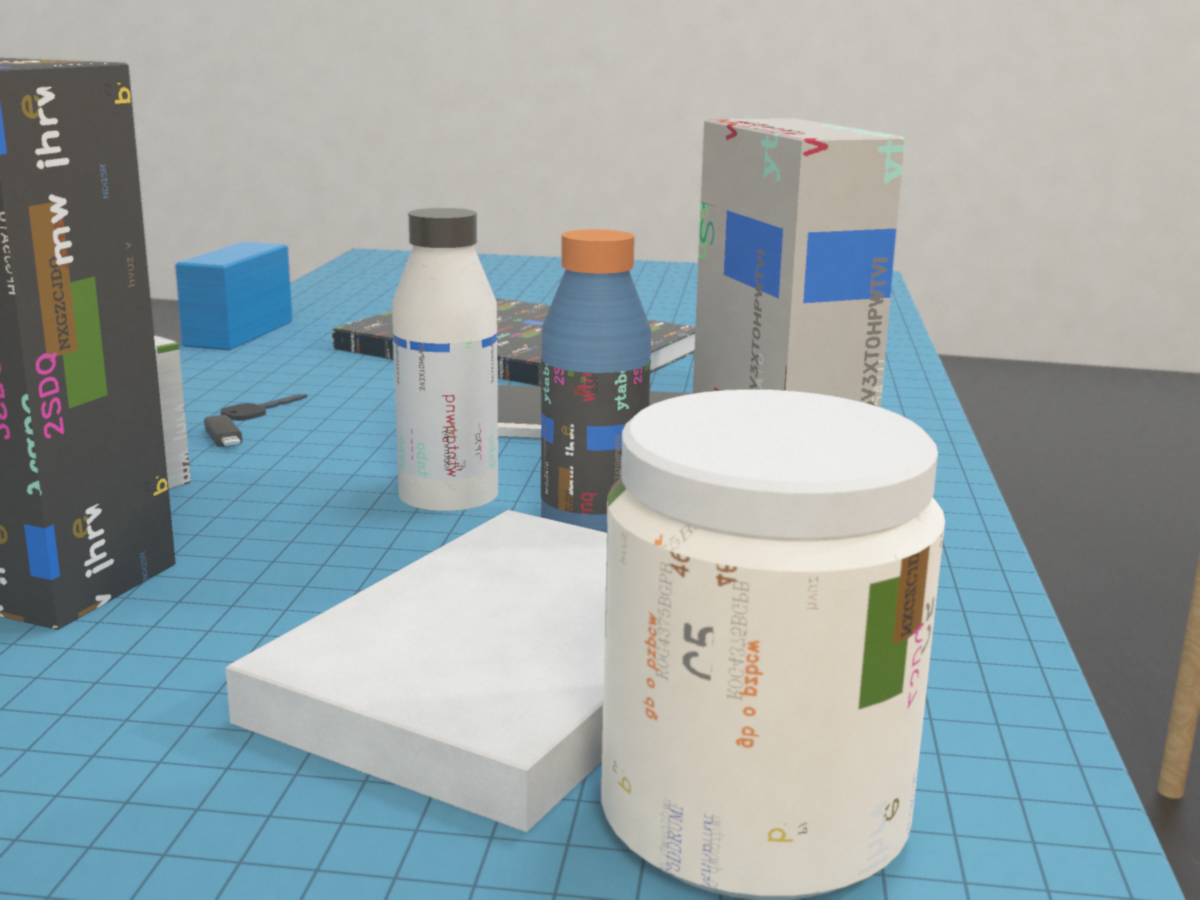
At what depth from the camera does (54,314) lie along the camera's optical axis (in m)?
0.45

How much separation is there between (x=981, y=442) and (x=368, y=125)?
1921mm

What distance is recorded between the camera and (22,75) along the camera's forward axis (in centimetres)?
42.4

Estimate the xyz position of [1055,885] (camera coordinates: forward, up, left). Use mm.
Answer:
(345, -115, -120)

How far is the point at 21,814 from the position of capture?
367mm

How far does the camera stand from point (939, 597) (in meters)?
0.51

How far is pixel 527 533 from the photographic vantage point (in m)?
0.51

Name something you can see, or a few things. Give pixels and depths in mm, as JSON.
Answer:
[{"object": "box", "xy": [452, 672], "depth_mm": 405}]

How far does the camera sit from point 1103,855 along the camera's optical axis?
1.173 feet

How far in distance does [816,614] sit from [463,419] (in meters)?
0.30

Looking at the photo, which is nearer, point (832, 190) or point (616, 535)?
point (616, 535)

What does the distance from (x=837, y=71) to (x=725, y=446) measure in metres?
3.20

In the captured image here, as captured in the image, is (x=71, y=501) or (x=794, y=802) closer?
(x=794, y=802)

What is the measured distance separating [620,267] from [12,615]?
10.48 inches

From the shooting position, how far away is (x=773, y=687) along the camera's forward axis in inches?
12.22

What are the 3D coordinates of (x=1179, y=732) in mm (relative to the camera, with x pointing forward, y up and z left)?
(1493, -324, -664)

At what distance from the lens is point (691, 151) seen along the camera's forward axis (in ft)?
11.38

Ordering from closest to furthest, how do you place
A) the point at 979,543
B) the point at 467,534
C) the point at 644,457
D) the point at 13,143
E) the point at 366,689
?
the point at 644,457 < the point at 366,689 < the point at 13,143 < the point at 467,534 < the point at 979,543
